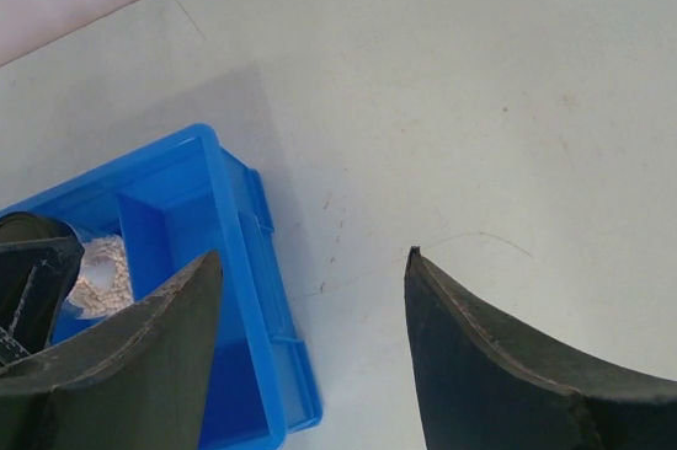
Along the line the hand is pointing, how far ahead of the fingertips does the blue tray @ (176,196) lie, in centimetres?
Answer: 17.7 centimetres
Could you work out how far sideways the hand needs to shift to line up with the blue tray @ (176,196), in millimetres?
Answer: Left by 104 millimetres
